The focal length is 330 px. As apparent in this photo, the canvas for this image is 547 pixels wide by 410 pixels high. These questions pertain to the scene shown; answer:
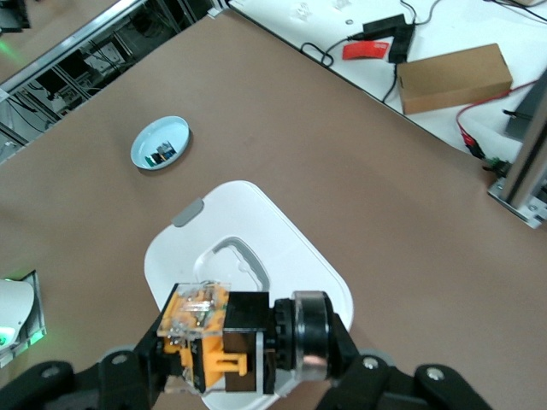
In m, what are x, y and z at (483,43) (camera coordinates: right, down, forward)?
(0.487, -0.384, 0.768)

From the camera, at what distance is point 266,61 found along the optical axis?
0.988 m

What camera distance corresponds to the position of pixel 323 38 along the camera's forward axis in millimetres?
957

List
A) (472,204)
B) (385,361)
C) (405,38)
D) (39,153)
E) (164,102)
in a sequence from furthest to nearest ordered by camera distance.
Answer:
1. (39,153)
2. (164,102)
3. (405,38)
4. (472,204)
5. (385,361)

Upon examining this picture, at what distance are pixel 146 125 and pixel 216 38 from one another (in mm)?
409

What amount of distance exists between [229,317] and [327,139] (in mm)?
686

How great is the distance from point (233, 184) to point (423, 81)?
0.486m

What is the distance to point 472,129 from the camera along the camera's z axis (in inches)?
26.21

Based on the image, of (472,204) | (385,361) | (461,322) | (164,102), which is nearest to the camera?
(385,361)

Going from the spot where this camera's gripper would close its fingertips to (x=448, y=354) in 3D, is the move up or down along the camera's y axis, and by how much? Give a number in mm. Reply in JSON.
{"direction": "down", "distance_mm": 160}

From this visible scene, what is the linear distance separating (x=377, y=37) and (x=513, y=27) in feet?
1.012

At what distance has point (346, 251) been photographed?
2.019ft

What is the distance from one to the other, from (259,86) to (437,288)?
2.278 feet

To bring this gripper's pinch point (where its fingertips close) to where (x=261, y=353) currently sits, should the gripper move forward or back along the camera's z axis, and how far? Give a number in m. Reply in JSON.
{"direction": "back", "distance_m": 0.048}

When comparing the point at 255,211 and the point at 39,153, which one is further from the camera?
the point at 39,153

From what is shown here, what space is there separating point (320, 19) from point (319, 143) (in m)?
0.499

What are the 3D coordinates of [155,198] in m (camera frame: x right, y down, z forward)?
(-0.308, -0.020, 0.844)

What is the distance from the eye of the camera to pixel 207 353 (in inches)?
4.55

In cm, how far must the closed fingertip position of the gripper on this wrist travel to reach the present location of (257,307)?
4.2

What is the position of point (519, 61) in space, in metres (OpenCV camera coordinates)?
(0.529, -0.314, 0.711)

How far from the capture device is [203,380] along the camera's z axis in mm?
118

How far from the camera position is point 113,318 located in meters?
0.703

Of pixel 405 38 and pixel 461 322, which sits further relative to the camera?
pixel 405 38

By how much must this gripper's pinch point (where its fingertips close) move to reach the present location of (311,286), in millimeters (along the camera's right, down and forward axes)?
(59, 49, 283)

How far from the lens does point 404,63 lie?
2.607ft

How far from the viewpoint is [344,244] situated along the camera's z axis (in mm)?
623

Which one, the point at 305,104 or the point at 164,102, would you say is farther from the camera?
the point at 164,102
